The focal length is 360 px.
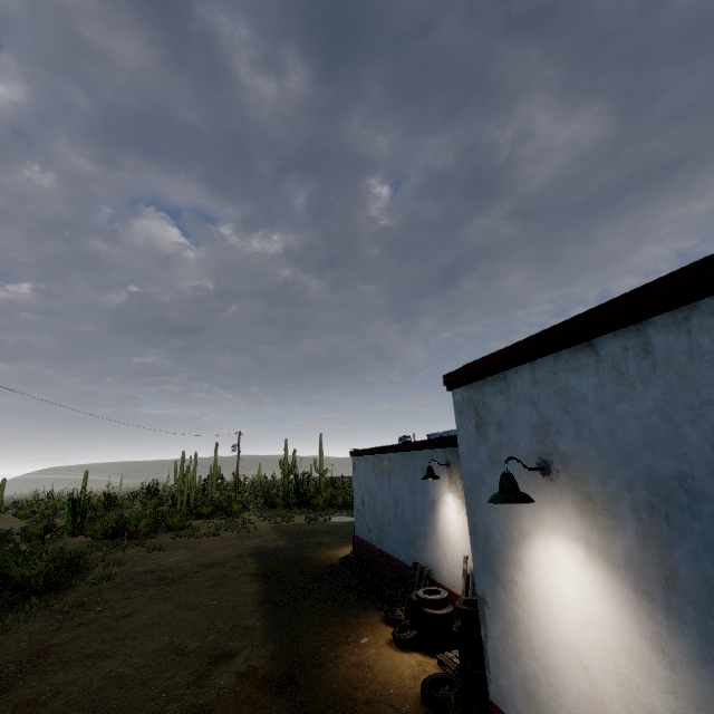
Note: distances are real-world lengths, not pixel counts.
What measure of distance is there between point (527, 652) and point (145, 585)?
14531 millimetres

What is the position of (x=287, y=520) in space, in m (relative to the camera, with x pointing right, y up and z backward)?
(-5.67, -13.29, -29.03)

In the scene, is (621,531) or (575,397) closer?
(621,531)

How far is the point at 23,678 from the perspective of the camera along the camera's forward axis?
285 inches

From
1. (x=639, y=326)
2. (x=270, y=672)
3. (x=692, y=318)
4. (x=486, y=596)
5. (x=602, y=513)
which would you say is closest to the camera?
(x=692, y=318)

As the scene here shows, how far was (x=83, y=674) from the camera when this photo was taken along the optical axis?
711 cm

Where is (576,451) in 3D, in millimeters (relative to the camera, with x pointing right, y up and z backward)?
(2188, -941, -3562)

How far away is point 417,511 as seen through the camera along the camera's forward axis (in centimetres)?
995

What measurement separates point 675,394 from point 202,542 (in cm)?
2506

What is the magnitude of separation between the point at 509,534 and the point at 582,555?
1.02m

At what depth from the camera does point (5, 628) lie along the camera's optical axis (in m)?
10.3

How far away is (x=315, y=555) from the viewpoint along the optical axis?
51.2 ft

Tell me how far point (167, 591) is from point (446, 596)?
387 inches

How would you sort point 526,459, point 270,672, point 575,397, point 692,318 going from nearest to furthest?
point 692,318 → point 575,397 → point 526,459 → point 270,672

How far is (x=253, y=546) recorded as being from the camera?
19.3 m

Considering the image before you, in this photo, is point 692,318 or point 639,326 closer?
point 692,318

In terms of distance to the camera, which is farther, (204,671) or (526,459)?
(204,671)

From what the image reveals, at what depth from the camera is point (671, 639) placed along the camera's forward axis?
2725 millimetres

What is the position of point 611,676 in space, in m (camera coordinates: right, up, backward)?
(2.24, -2.81, -3.13)

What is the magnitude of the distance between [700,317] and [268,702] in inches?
314

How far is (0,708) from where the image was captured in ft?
20.6

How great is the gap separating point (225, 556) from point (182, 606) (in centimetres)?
710

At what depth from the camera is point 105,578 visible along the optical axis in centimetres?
1442
